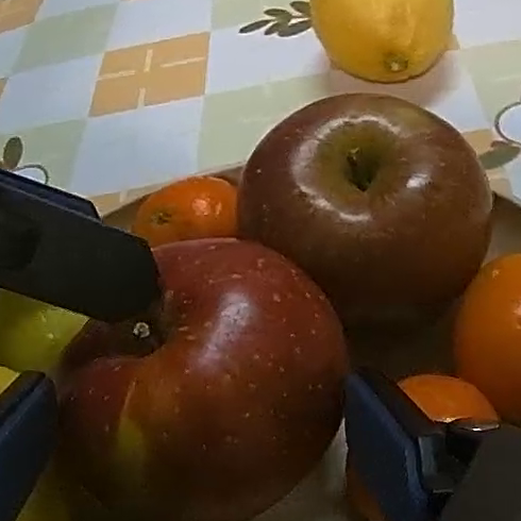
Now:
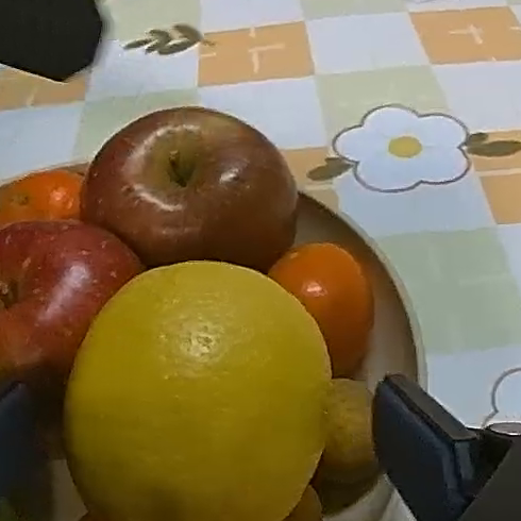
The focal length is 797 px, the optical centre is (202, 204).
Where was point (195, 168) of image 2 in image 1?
[379, 169]
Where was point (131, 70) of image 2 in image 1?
[251, 56]
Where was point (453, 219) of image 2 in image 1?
out of view
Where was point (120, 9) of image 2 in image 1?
out of view
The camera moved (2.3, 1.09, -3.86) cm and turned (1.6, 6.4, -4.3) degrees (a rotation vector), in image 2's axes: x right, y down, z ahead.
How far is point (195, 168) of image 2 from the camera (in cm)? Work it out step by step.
In image 1: (379, 169)
Lens distortion: small
Corrected for the turn = (379, 169) rotated by (-1.6, -6.4, 4.3) degrees = (289, 202)
Shift in x = 289 − 195 = 94 px
Pixels from centre = 289 − 202 = 87 px
Depth = (focal length × move right − pixels from centre × move ahead) / shift = (797 × 2.3 − 87 × (-3.86)) / 94 = (1833.1 − (-335.82)) / 94 = 2168.92 / 94 = 23.1 cm
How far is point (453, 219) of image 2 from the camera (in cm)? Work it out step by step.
In image 1: out of view, so can't triangulate
Estimated depth ≈ 27.9 cm
